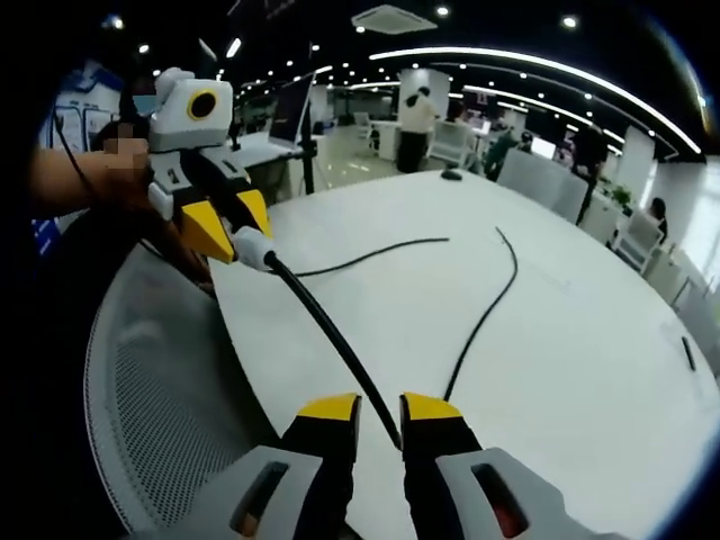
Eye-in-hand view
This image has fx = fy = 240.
farther-by the spot at (380, 95) vs the spot at (191, 244) (inches): 185
depth at the spot at (455, 276) (inches): 17
the spot at (333, 217) z-depth (inches): 23
shallower of the spot at (523, 442) and the spot at (192, 298): spot at (523, 442)
point-to-point distance the spot at (192, 298)–the spot at (271, 375) (inches): 8
the spot at (271, 375) depth value (inches): 10
Euclidean the spot at (455, 276)–the spot at (380, 95) (inches): 256
estimated 3D distance, the spot at (333, 217) to the spot at (523, 442) (inches): 23
